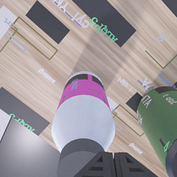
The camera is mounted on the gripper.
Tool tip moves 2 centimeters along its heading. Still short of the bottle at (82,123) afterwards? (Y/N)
Y
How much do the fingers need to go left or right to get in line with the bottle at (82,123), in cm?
Left: 1.8 centimeters
